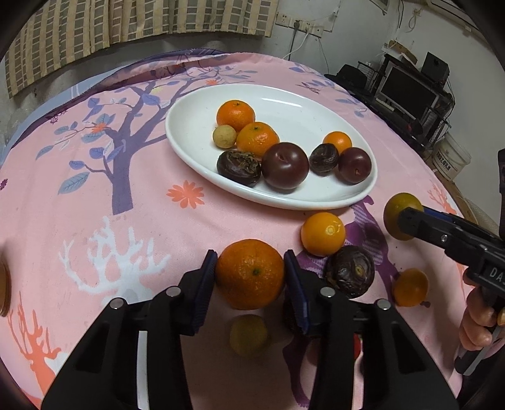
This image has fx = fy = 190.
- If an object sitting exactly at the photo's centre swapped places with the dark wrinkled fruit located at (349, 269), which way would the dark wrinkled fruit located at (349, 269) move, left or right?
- left
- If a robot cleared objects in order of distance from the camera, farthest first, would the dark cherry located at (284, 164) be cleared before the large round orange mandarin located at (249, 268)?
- yes
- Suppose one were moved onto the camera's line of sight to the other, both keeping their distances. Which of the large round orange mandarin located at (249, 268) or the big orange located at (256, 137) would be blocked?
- the big orange
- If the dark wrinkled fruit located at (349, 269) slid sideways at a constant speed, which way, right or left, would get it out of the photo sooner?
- right
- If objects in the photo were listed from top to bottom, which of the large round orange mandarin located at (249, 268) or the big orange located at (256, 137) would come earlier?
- the big orange
